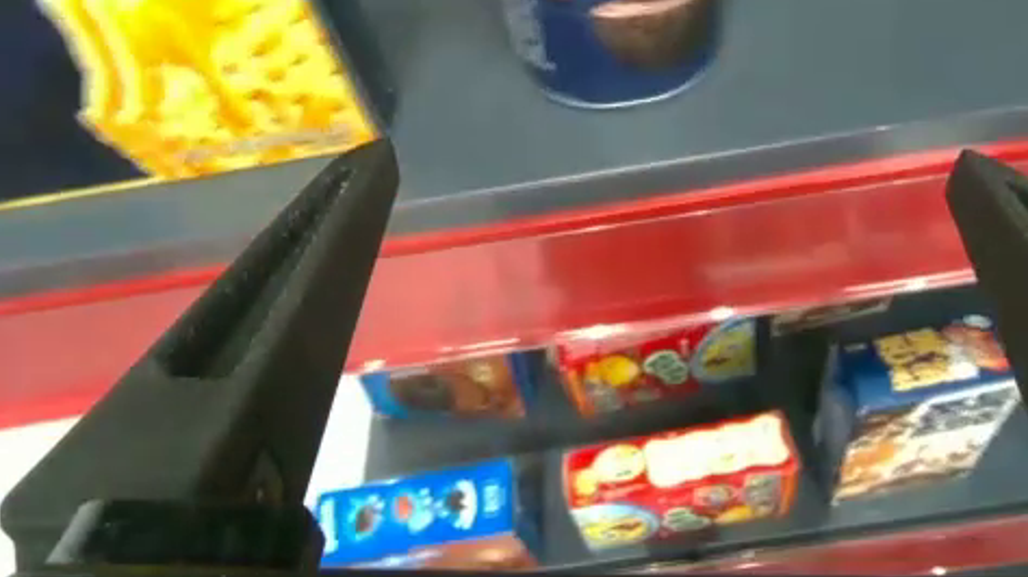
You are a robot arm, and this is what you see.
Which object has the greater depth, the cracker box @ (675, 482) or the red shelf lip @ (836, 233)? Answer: My answer is the cracker box.
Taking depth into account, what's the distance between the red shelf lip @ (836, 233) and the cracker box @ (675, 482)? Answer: approx 29.5cm
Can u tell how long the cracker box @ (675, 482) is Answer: It's about 14.6cm long.
